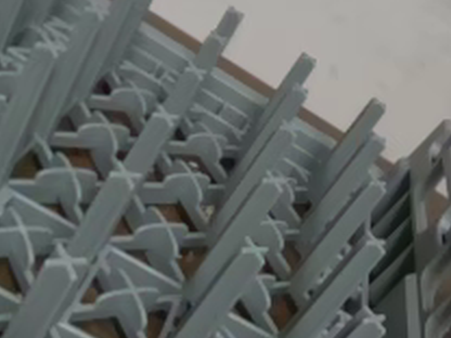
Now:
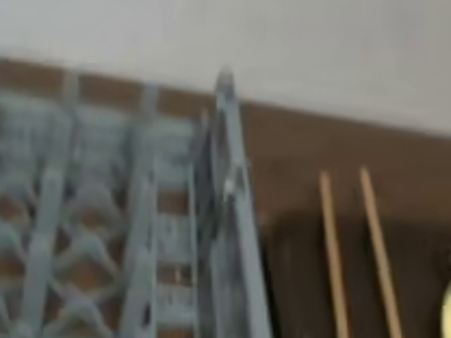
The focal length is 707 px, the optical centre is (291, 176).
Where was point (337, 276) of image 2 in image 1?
out of view
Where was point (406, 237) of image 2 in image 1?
out of view
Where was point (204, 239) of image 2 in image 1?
[388, 276]
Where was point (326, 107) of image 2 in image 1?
out of view
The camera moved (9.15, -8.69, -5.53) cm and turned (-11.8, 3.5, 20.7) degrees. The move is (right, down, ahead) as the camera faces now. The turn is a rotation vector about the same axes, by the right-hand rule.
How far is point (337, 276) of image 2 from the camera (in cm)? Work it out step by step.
In image 1: out of view, so can't triangulate
Depth ≈ 51.8 cm
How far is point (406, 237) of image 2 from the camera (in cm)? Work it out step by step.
In image 1: out of view, so can't triangulate
Depth ≈ 58.4 cm
